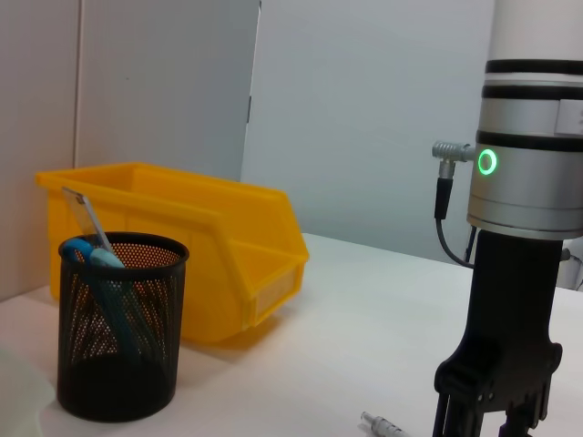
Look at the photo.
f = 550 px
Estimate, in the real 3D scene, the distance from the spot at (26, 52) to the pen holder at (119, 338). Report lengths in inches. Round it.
11

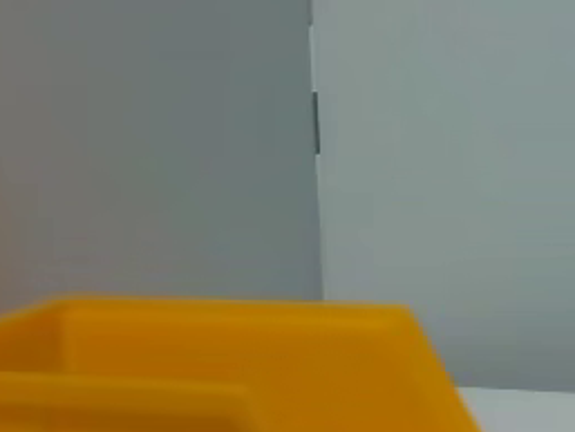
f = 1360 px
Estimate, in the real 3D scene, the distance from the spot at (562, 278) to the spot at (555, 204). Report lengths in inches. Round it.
2

